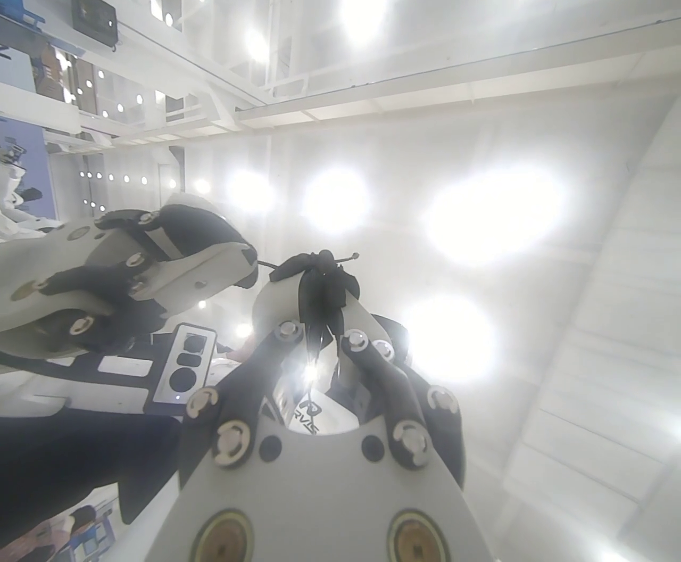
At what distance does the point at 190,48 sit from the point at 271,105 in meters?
2.200

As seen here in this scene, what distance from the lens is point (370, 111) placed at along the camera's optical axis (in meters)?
6.001

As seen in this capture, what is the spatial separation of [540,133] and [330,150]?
472.0cm

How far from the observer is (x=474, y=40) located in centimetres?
463.1

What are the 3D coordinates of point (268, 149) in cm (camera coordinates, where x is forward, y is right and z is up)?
(811.6, -202.8, 445.0)

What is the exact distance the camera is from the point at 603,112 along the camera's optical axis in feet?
13.377

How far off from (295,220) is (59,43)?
19.021ft

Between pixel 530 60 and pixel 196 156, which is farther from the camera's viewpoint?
pixel 196 156

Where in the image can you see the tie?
[346, 259]

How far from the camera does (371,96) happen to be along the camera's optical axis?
5.553 meters

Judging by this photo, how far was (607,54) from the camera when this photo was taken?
3631 mm

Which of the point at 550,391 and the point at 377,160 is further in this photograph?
the point at 377,160

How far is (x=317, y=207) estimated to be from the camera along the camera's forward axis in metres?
7.275

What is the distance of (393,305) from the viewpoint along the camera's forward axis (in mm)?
6232

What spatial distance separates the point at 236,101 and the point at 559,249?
30.330 feet

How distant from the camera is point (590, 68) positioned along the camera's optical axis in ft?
12.562

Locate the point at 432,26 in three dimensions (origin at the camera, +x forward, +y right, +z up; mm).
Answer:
(4942, 2183, 5260)

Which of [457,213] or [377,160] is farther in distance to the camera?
[377,160]
